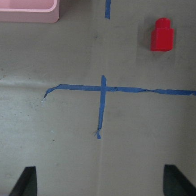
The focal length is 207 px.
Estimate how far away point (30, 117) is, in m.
0.419
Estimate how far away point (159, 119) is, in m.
0.420
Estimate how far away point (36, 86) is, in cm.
41.3
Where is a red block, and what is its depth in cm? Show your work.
Position in the image: (162, 35)
Edges: (161, 51), (163, 17)
Size in the image = √((163 - 161)² + (51 - 17)²) = 34 px
Actual size ≈ 6.2 cm
Depth = focal length × actual size / size in the image = 207 × 6.2 / 34 = 37.7 cm
